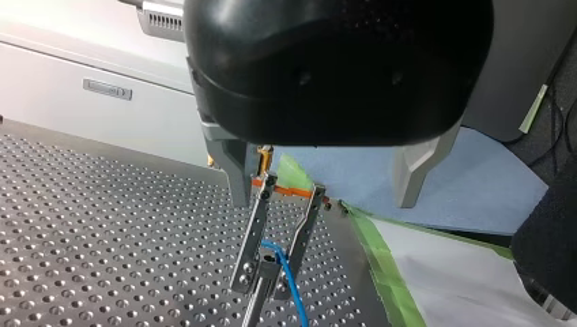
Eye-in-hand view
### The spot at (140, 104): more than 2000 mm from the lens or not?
no

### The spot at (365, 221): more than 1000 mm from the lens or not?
no

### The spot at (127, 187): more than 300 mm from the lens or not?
yes

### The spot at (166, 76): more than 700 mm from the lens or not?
yes

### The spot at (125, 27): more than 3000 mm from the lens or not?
no

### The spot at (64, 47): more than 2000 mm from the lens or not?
no

